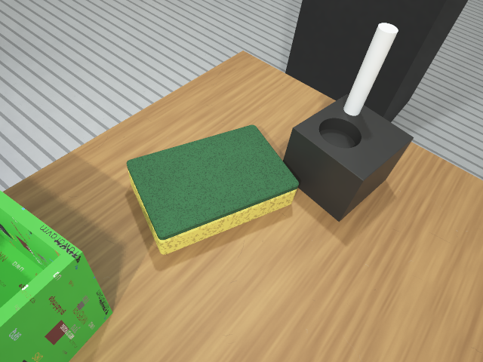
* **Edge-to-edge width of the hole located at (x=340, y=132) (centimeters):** 3.2cm
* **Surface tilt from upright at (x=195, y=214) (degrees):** 90°
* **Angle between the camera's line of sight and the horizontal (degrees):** 51°
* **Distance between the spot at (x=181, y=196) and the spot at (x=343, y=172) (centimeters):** 11.3cm
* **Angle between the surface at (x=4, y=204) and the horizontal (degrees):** 1°
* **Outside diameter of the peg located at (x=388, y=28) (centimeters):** 1.3cm
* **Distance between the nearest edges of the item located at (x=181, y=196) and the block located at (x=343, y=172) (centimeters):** 0.8cm
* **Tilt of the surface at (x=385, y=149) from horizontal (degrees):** 0°
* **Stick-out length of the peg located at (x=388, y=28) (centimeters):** 6.9cm
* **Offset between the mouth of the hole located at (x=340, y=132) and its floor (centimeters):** 1.2cm
